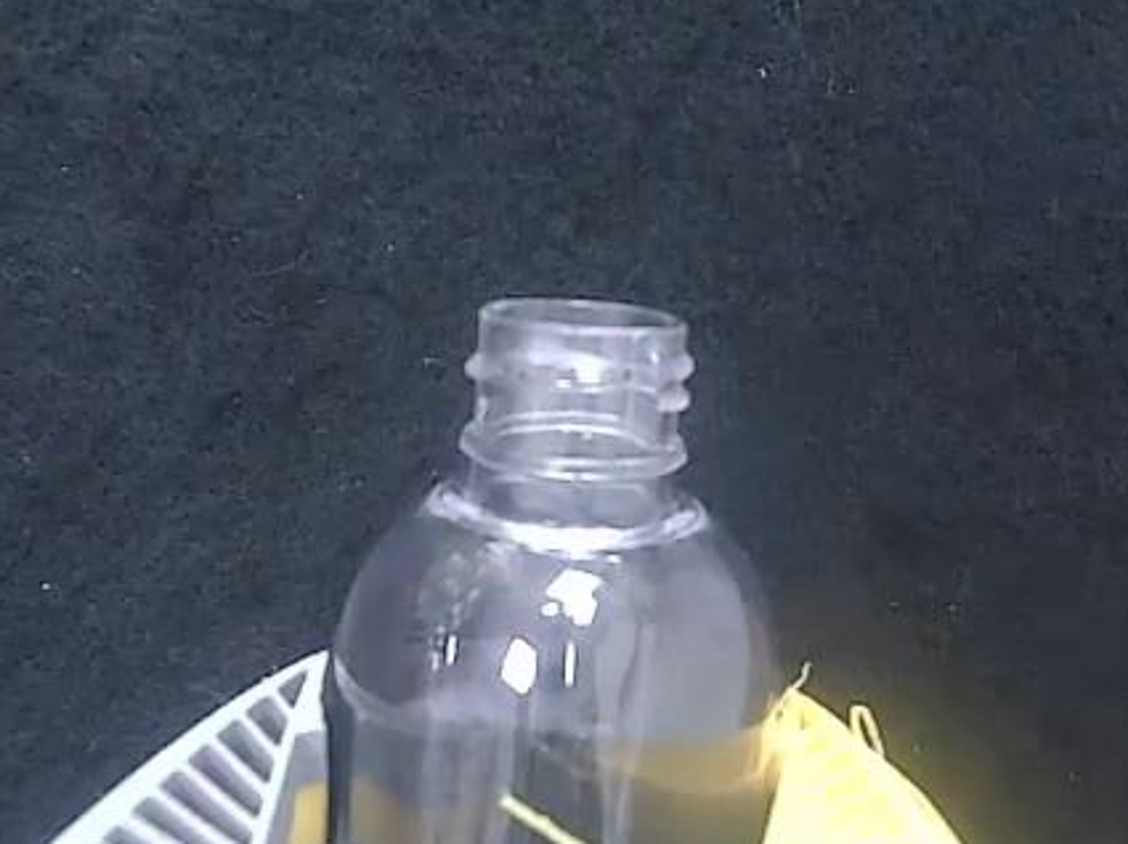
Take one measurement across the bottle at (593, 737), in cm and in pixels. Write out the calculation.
Physical span ≈ 4.1 cm
Edge pixels: (330, 737), (760, 737)
Span in pixels = 760 − 330 = 430 px
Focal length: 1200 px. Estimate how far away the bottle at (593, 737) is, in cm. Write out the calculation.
Distance from the camera = focal length × physical span / span in pixels = 1200 × 4.1 / 430 = 11.4 cm
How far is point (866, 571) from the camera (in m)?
0.186
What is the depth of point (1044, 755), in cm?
18.3
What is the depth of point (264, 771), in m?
0.112
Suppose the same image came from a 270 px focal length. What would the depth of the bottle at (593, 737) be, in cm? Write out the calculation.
Distance from the camera = focal length × physical span / span in pixels = 270 × 4.1 / 430 = 2.6 cm
